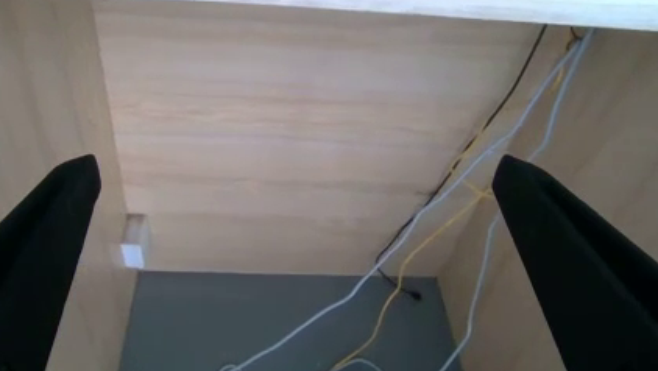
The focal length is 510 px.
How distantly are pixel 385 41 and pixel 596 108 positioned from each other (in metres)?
0.332

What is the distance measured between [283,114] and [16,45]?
51.1cm

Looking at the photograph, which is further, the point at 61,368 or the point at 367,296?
the point at 367,296

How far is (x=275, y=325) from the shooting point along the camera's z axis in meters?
1.197

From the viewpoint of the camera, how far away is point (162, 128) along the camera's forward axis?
0.926 meters

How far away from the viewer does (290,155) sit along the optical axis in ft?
3.331

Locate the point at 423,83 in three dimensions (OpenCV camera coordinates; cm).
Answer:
(16.0, -17.6, 93.4)

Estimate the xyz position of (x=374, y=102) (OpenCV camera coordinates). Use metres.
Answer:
(0.079, -0.147, 0.949)

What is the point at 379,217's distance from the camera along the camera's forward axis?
117.8 cm

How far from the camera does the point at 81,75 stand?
0.711 m

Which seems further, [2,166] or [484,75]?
[484,75]

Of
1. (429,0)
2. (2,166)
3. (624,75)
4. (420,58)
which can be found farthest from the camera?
(420,58)

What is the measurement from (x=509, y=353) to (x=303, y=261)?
0.481 meters

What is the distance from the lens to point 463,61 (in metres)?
0.913

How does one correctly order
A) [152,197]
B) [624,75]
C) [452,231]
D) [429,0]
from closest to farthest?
[429,0] < [624,75] < [152,197] < [452,231]

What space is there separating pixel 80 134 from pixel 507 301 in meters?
0.832

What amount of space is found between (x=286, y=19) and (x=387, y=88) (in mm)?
221

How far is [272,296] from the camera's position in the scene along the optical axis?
4.084ft

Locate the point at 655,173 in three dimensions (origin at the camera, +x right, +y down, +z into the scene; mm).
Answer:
(427, -15, 750)

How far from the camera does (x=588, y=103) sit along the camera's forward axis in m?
0.864

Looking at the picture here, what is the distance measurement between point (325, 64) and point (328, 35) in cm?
5.5

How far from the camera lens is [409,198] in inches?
45.06

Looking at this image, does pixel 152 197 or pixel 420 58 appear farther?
pixel 152 197
